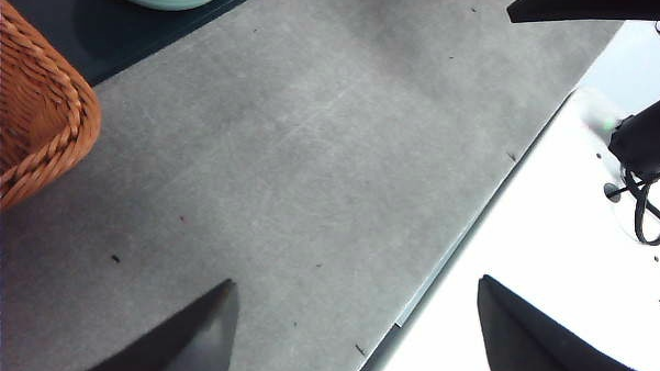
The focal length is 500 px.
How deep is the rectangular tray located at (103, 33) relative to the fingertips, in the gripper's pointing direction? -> 24.5 centimeters.
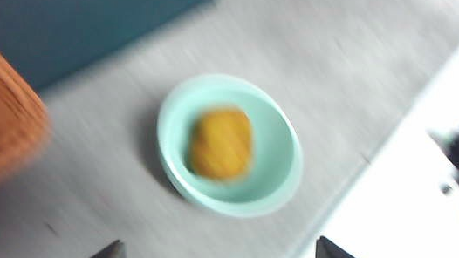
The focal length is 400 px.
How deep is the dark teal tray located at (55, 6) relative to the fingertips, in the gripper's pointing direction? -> 29.1 centimeters.
